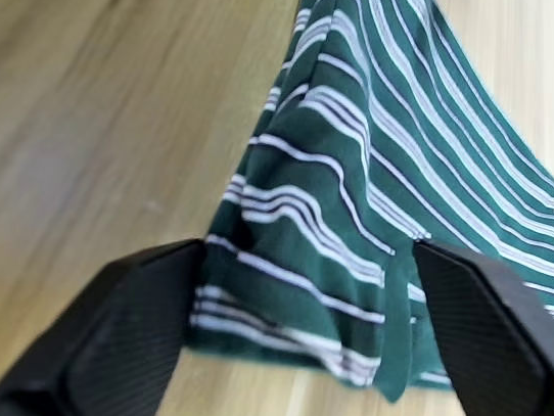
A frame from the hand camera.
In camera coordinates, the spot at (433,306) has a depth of 8.1 centimetres.
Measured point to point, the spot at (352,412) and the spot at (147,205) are 12.8 centimetres apart.
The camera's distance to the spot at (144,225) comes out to 10.4 centimetres.
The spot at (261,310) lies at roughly 9.3 centimetres from the camera.
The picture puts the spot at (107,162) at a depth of 10.1 centimetres.
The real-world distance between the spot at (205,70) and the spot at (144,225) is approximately 6.5 centimetres.
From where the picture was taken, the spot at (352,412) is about 13.9 centimetres away.
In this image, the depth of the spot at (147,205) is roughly 10.5 centimetres.
